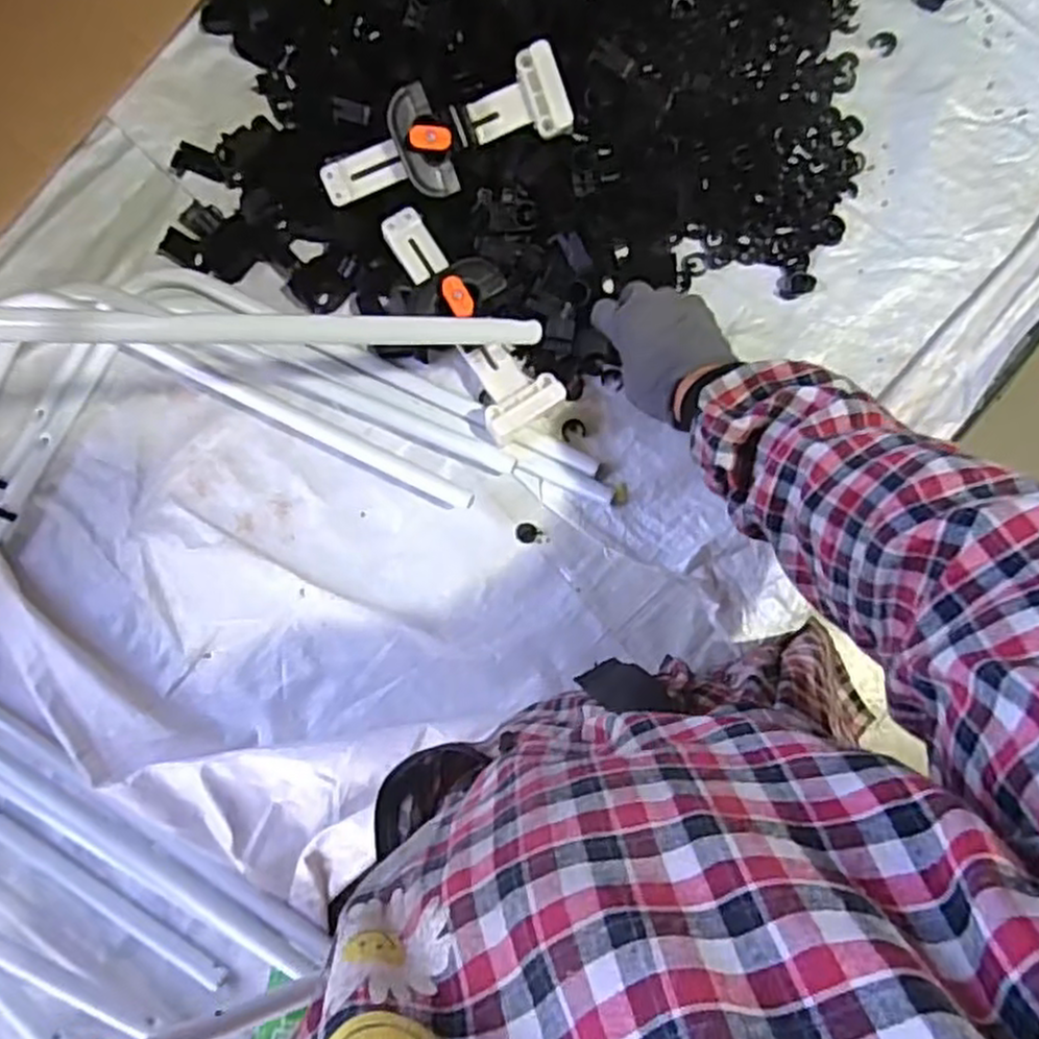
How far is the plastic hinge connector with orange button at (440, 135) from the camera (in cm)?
60.8
